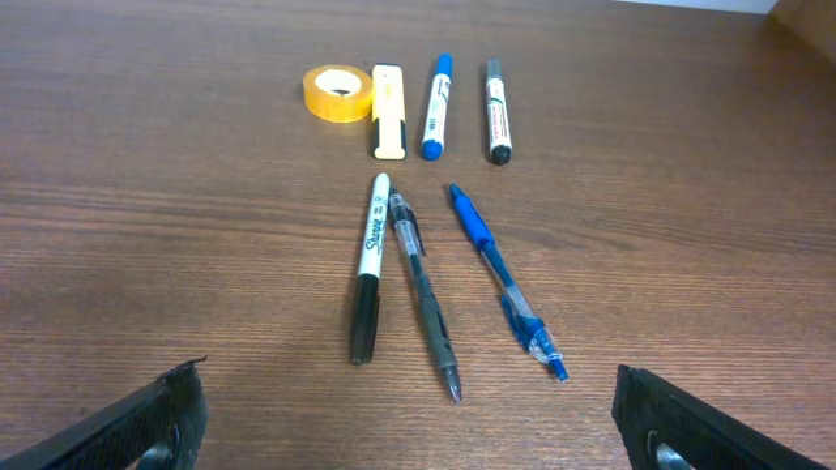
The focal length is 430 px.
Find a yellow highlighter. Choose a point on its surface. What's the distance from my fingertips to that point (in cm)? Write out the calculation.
Where the fingertips would meet: at (413, 389), depth ~ 9.5 cm
Yellow highlighter: at (387, 76), depth ~ 36.0 cm
Forward = object depth - fingertip depth = 36.0 - 9.5 = 26.5 cm
Right of the fingertips ~ -2.3 cm
Down from the fingertips ~ -16.9 cm
Distance = sqrt(forward**2 + right**2 + down**2) = sqrt(26.5**2 + (-2.3)**2 + (-16.9)**2) = 31.5 cm
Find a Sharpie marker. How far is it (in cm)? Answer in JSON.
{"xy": [367, 300], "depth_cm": 22.9}
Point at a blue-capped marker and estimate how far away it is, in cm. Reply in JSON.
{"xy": [436, 109], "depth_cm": 33.7}
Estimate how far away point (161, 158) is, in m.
0.292
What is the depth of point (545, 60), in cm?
43.8
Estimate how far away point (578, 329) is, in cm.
24.2
